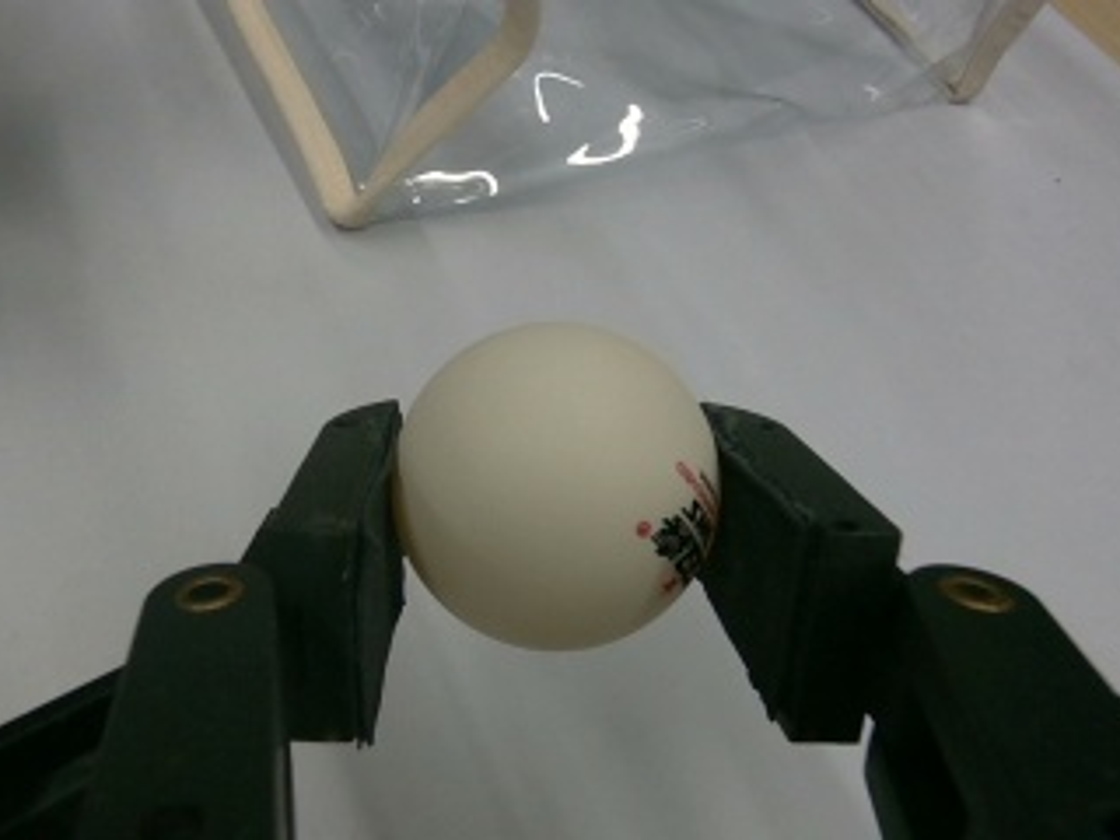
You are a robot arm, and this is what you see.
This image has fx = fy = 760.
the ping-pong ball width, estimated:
0.032 metres.
